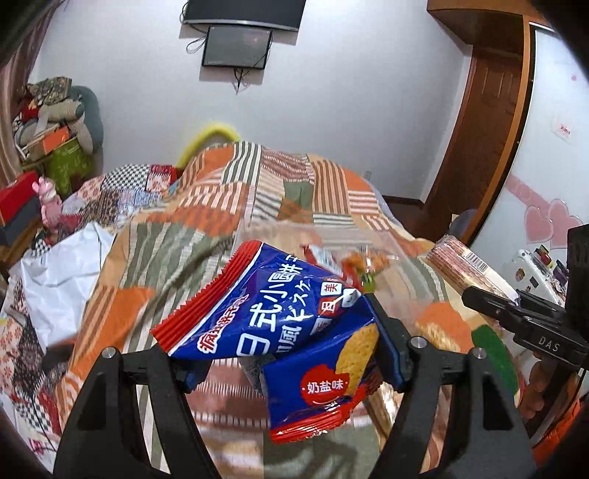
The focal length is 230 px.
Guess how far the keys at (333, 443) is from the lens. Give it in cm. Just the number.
not in this picture
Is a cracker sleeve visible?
yes
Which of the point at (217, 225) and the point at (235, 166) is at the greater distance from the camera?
point at (235, 166)
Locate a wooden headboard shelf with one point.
not in frame
